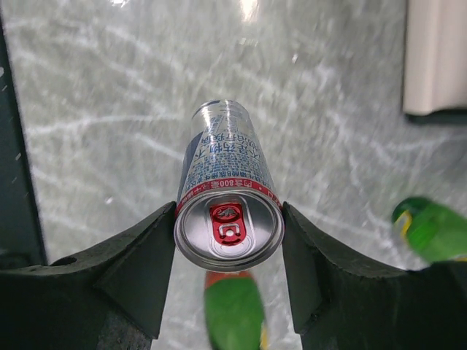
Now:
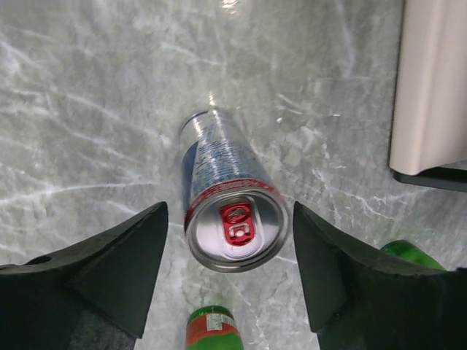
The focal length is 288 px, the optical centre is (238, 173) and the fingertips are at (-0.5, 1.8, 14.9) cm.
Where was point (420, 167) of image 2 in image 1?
[433, 107]
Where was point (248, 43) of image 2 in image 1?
out of view
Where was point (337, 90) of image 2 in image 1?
[349, 28]
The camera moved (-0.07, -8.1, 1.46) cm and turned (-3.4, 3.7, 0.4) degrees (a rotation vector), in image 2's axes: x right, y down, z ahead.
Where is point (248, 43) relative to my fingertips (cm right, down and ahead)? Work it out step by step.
Match in image 1: out of view, so can't triangulate
Depth ≈ 22.5 cm
Right of the camera = (x − centre x) × depth / focal length = (248 − 238) × 22.5 / 288 = 0.8 cm
Down from the camera = (y − centre y) × depth / focal length = (43 − 173) × 22.5 / 288 = -10.2 cm
From the fingertips = (right, down, depth) − fingertips = (0.8, -10.2, 22.5) − (-0.5, 1.8, 14.9) = (1.3, -12.0, 7.6) cm
Between the fingers? no
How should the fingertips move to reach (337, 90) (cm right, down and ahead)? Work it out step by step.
Match in image 1: (349, 28)
Lens distortion: small
With the camera's turn undone = (349, 28) rotated by (3.4, -3.7, -0.4) degrees = (330, 9)
Parallax in y = 9 − 90 = -81 px
Pixels from centre = 9 − 173 = -164 px
Depth = (focal length × move down − pixels from centre × move ahead) / parallax = (288 × (-8.1) − (-164) × 1.46) / (-81) = (-2332.8 − (-239.44)) / (-81) = -2093.36 / (-81) = 25.8 cm
Right of the camera = (x − centre x) × depth / focal length = (337 − 238) × 25.8 / 288 = 8.9 cm
Down from the camera = (y − centre y) × depth / focal length = (90 − 173) × 25.8 / 288 = -7.4 cm
From the fingertips = (right, down, depth) − fingertips = (8.9, -7.4, 25.8) − (-0.5, 1.8, 14.9) = (9.4, -9.2, 10.9) cm
Between the fingers? no
